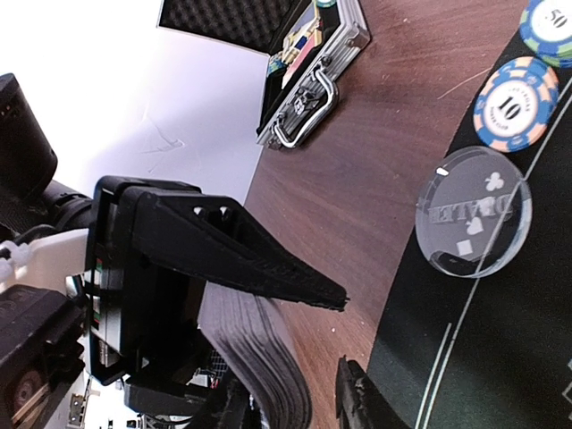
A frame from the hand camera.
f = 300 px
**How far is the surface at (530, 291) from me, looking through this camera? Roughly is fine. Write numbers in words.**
Nine centimetres.

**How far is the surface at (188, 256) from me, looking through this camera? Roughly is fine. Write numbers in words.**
Ten centimetres.

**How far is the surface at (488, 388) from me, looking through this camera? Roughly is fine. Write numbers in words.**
Nine centimetres.

